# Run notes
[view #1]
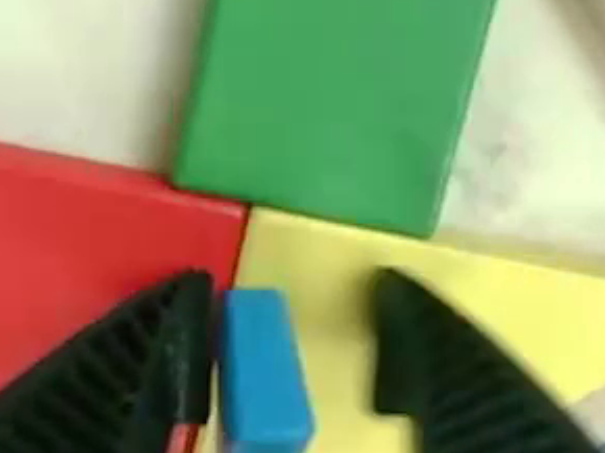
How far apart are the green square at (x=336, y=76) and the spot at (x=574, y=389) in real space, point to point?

Estimated: 57 millimeters.

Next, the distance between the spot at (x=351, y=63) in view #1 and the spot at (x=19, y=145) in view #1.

Around 45 millimeters, point to point.

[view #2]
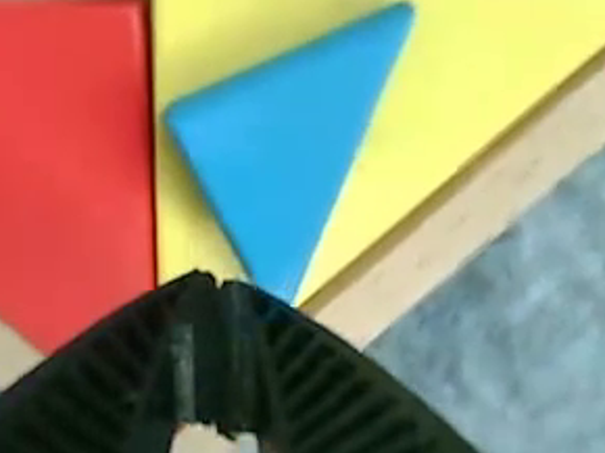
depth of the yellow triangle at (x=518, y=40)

It's about 126 millimeters away.

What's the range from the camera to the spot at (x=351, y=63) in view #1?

118 millimeters from the camera.

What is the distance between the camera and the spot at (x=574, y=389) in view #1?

The spot at (x=574, y=389) in view #1 sits about 137 millimeters away.

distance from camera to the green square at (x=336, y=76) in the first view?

Somewhere near 118 millimeters.

